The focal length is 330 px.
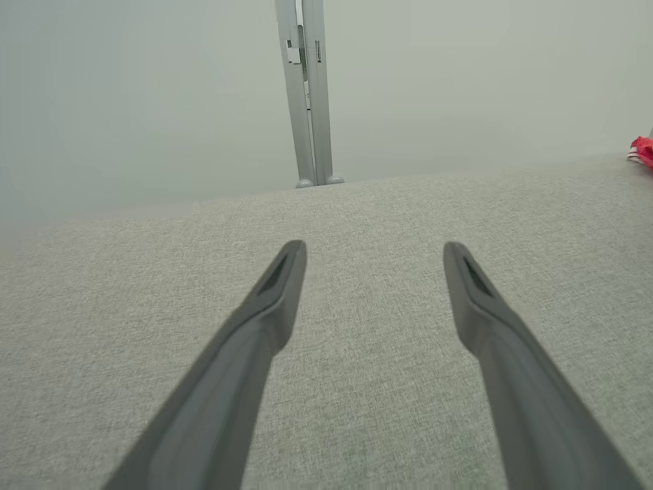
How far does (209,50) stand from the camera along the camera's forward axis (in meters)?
0.565

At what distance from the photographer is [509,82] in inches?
26.57

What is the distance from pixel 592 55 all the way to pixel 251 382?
0.983 m

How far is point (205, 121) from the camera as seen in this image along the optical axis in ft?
2.062

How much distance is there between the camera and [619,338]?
18.3 cm

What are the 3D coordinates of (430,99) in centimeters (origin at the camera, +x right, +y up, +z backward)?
(22.1, 31.0, -67.1)

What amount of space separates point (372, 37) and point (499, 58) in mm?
285

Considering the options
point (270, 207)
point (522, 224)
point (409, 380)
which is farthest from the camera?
point (270, 207)

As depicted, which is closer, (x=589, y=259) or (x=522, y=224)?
(x=589, y=259)

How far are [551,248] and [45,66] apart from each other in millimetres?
749

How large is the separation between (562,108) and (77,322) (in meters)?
0.971

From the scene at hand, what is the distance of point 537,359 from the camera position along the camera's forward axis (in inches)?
2.56

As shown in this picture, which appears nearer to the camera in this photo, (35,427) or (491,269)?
(35,427)

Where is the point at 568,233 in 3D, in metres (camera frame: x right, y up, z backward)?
(0.215, 0.010, -0.270)

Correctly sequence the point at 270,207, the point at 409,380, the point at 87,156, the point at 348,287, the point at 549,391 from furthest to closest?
the point at 87,156 → the point at 270,207 → the point at 348,287 → the point at 409,380 → the point at 549,391

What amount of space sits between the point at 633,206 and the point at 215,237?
41.8 cm

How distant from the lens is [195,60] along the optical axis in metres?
0.570

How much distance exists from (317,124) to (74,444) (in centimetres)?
60.8

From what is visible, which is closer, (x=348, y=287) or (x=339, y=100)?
(x=348, y=287)

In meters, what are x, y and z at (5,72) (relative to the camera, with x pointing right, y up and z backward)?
(-0.504, 0.270, -0.535)

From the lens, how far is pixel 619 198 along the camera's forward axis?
318 millimetres

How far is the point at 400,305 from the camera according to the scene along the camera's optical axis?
0.723 ft

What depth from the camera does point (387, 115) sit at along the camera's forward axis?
676 mm
